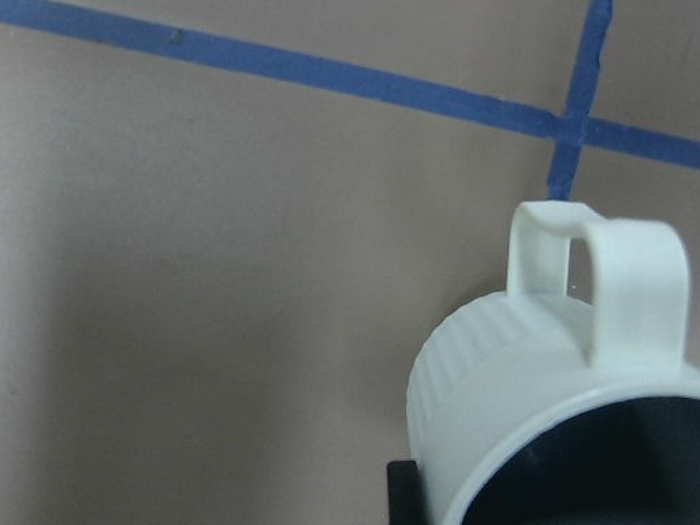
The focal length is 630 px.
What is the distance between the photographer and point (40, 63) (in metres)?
0.21

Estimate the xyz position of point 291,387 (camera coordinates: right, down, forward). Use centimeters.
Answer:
(-2.1, 4.5, 23.0)

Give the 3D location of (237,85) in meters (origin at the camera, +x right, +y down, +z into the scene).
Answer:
(-0.037, -0.059, 0.213)

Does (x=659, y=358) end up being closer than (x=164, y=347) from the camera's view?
Yes

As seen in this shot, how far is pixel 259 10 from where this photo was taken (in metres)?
0.21

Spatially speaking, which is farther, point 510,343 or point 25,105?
point 25,105

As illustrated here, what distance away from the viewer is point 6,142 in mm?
211

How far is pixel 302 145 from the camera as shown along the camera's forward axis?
0.714ft

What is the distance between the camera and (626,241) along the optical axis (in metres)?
0.14

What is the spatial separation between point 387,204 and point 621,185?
0.09m

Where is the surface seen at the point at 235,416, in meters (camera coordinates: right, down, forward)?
(-0.041, 0.056, 0.230)

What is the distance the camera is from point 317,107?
216 mm

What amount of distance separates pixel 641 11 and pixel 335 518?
21.4 cm

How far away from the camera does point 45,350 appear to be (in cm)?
22.2

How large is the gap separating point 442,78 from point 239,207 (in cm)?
8.2

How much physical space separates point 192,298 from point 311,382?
5.2cm

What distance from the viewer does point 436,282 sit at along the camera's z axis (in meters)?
0.23

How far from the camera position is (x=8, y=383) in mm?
222

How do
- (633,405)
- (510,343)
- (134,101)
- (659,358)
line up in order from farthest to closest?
(134,101) → (633,405) → (510,343) → (659,358)

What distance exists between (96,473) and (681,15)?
0.865 ft

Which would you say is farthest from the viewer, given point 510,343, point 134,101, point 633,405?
point 134,101

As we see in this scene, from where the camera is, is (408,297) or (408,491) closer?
(408,491)

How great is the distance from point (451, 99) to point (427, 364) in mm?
91
